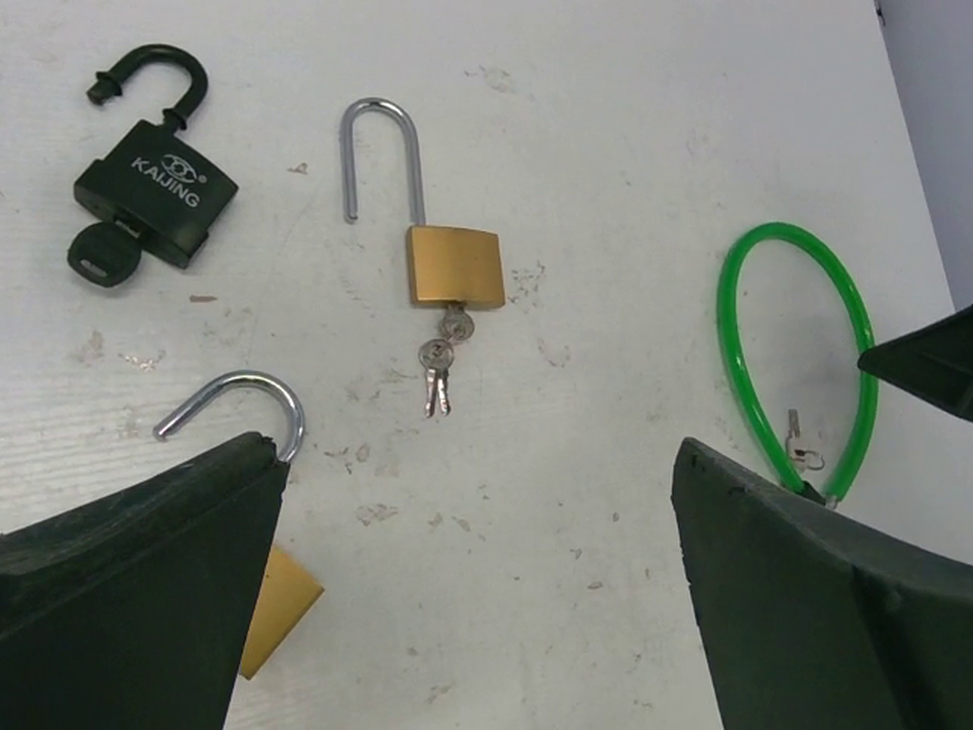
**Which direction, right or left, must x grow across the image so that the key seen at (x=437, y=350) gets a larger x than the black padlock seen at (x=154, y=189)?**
Right

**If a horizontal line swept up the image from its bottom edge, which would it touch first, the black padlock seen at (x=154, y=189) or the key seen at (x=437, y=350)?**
The key

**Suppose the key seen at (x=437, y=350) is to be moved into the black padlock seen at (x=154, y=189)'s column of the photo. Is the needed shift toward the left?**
Yes

